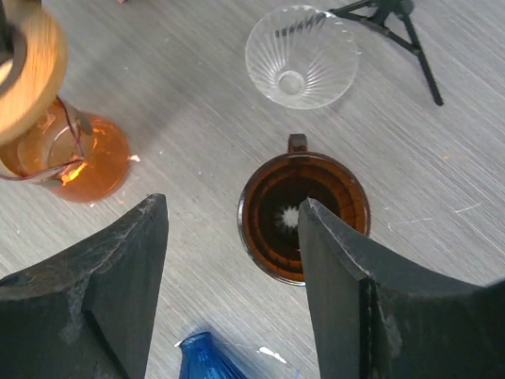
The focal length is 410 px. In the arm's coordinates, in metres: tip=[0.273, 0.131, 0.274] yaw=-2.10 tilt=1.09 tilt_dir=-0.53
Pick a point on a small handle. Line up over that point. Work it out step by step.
Small handle: at (299, 145)
Spot straight below the gripper: (234, 233)
Error right in the picture ≈ 0.055 m
Error up in the picture ≈ 0.070 m
Picture right, in the arm's axes = (cos(yaw), sin(yaw)) = (cos(-2.10), sin(-2.10)) = (-0.505, -0.863)
Picture up, in the arm's axes = (-sin(yaw), cos(yaw)) = (0.863, -0.505)
Move = error right × picture right + error up × picture up = 0.055 × (-0.505, -0.863) + 0.070 × (0.863, -0.505) = (0.033, -0.083) m
New position = tip + move = (0.273, 0.131) + (0.033, -0.083) = (0.306, 0.048) m
Distance to move = √(0.033² + (-0.083)²) = 0.089 m
Lined up before the move (within 0.02 m)? 0.089 ≥ 0.02, so no
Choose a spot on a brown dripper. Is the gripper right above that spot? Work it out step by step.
Brown dripper: at (301, 175)
Spot straight below the gripper: (234, 233)
Error right in the picture ≈ 0.060 m
Error up in the picture ≈ 0.049 m
Picture right, in the arm's axes = (cos(yaw), sin(yaw)) = (cos(-2.10), sin(-2.10)) = (-0.505, -0.863)
Picture up, in the arm's axes = (-sin(yaw), cos(yaw)) = (0.863, -0.505)
Move = error right × picture right + error up × picture up = 0.060 × (-0.505, -0.863) + 0.049 × (0.863, -0.505) = (0.012, -0.077) m
New position = tip + move = (0.273, 0.131) + (0.012, -0.077) = (0.285, 0.054) m
Distance to move = √(0.012² + (-0.077)²) = 0.078 m
Lined up (within 0.02 m)? 0.078 ≥ 0.02, so no
